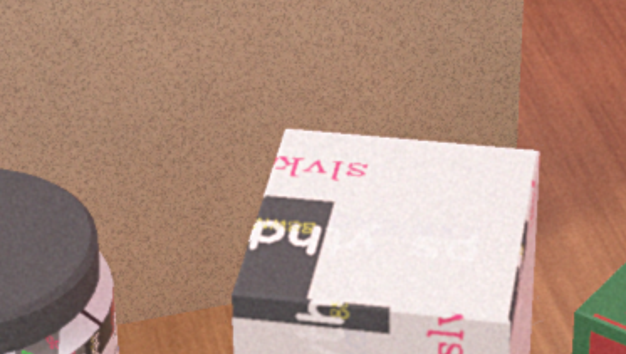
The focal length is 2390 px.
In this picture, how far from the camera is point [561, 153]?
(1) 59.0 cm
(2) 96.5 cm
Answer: (2)
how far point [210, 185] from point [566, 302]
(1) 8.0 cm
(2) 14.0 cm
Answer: (2)
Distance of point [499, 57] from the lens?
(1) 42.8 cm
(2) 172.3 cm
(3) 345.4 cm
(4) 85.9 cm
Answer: (4)
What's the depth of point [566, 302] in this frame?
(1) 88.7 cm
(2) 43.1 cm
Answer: (1)
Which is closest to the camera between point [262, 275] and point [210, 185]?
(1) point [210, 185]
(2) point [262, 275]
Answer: (2)
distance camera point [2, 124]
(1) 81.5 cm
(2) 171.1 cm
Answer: (1)
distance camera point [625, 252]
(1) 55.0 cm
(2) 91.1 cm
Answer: (2)
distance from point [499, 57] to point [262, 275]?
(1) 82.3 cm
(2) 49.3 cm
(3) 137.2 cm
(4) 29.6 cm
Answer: (4)
